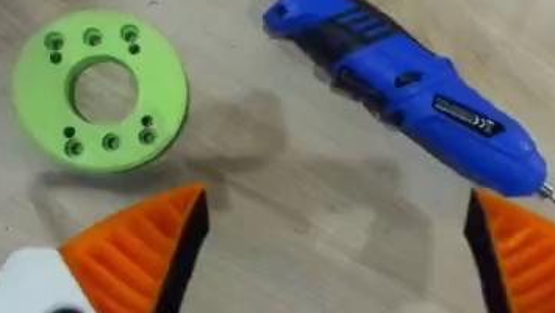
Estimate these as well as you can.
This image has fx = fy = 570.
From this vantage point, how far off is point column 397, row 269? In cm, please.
36.6
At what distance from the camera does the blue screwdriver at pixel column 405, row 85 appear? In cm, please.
32.6
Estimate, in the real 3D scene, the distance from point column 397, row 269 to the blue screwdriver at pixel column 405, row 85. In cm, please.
12.2
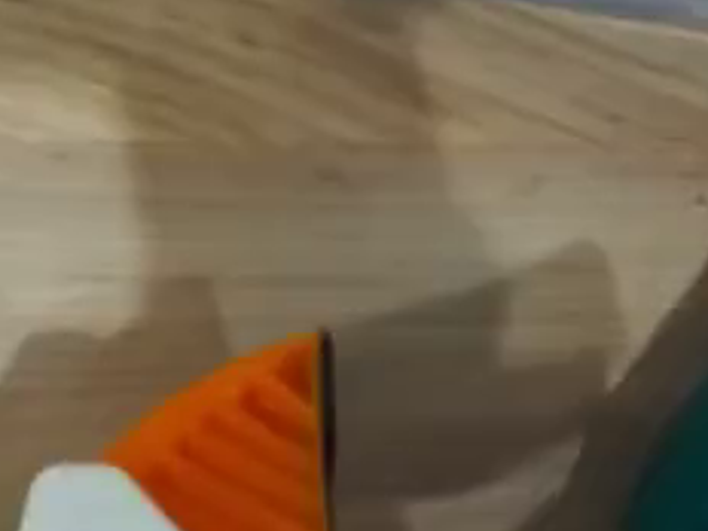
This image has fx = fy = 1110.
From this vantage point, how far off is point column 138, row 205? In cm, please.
20.8
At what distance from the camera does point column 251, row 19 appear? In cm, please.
21.2
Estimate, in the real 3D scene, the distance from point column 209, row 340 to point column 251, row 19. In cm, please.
6.0
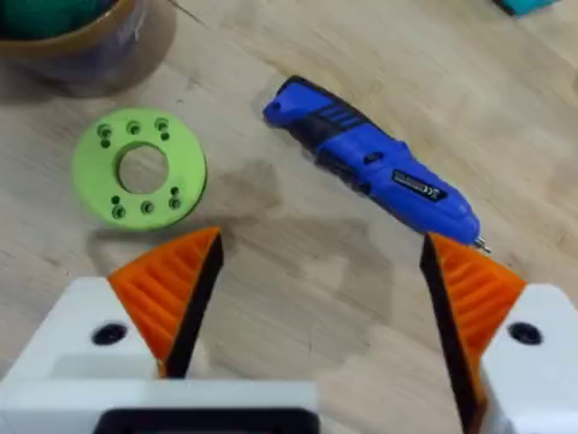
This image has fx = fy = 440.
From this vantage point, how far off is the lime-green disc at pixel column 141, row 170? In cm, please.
32.7
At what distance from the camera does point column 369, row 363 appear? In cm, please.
37.1
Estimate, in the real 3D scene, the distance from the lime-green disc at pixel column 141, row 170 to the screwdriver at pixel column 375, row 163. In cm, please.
17.3
